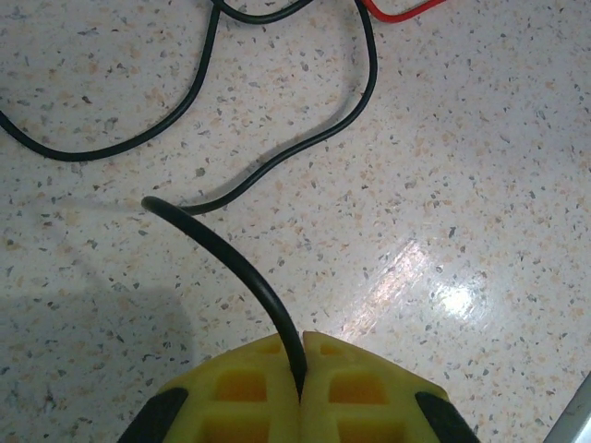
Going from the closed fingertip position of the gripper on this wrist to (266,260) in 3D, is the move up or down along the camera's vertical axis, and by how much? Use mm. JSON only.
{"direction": "up", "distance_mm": 19}

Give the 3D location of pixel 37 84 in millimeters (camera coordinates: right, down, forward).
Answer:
(-92, -49, 127)

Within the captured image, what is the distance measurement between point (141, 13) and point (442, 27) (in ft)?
0.436

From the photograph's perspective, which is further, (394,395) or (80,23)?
(80,23)

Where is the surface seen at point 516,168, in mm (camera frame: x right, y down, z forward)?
(105, -25, 170)

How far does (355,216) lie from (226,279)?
2.28 inches

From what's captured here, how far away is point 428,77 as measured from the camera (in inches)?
6.43

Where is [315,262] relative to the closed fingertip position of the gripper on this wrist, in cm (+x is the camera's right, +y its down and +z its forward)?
(0.7, -1.8, 5.1)

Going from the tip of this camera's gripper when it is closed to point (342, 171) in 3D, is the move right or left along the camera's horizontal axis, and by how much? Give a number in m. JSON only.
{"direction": "right", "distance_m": 0.018}

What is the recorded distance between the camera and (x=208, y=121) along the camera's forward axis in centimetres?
14.0

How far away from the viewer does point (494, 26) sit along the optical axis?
0.174m

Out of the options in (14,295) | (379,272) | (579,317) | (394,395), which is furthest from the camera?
(579,317)

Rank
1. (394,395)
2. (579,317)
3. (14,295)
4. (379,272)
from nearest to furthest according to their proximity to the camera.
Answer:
(394,395)
(14,295)
(379,272)
(579,317)

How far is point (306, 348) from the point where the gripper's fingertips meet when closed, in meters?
0.014

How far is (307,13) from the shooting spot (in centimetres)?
15.3

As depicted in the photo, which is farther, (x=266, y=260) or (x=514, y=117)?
(x=514, y=117)

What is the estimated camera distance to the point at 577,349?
16.8 cm

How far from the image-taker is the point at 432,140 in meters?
0.161

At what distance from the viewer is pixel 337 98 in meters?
0.152

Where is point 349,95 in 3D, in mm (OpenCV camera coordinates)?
(23, -54, 154)

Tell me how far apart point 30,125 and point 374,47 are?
13.7 cm

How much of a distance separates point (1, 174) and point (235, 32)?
0.329 ft

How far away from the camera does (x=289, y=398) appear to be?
2.42 inches

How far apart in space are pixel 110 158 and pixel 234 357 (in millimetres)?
93

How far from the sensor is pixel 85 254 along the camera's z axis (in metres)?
0.126
